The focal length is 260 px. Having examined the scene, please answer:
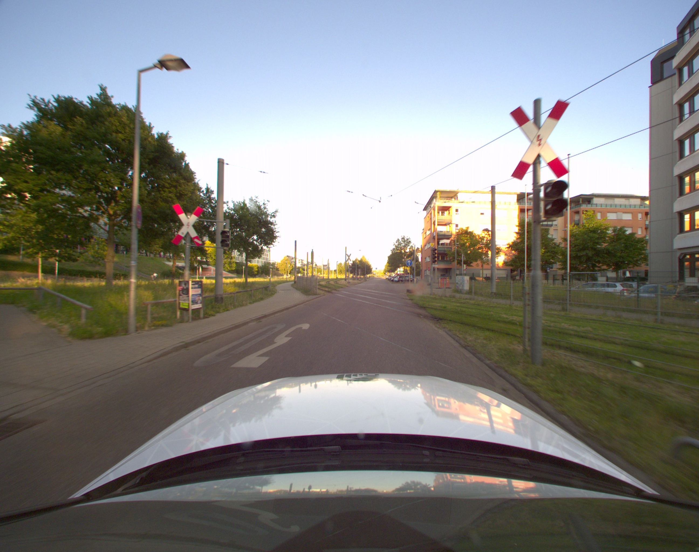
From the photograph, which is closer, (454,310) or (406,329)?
(406,329)

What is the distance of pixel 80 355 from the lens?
480 centimetres

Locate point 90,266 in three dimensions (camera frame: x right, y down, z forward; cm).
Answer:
(-5105, -144, 5052)

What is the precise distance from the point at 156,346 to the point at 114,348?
715 mm

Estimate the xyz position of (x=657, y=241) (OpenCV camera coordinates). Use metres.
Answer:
(30.41, -3.22, 26.25)

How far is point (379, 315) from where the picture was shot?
32.0ft

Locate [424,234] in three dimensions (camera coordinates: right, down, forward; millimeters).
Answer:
(16230, -9064, 60309)

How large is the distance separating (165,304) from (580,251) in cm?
3552

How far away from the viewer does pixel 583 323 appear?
7.90m

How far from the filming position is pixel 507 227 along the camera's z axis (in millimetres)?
49024

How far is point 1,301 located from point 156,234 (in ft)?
26.9

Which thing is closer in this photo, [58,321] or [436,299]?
[58,321]

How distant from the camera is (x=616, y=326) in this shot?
736 centimetres

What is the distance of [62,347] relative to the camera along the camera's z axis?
16.9 ft

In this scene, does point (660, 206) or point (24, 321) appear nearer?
point (24, 321)

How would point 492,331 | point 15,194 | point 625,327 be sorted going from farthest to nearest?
point 15,194 → point 625,327 → point 492,331

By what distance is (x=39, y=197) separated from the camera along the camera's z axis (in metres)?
12.5

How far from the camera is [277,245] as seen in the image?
32.9 m

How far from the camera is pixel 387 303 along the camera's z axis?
14.1 m

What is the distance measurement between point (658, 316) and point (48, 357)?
15569mm

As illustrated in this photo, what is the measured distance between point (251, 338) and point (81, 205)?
54.7 ft

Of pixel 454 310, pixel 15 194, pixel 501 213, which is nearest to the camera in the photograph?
pixel 454 310

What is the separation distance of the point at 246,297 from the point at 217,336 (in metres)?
8.13
